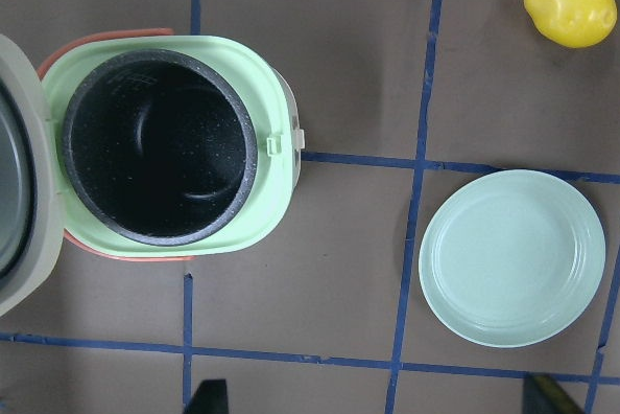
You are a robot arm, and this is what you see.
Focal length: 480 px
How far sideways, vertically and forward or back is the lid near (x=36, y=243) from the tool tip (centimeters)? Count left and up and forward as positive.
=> 21.6, 2.2, 16.9
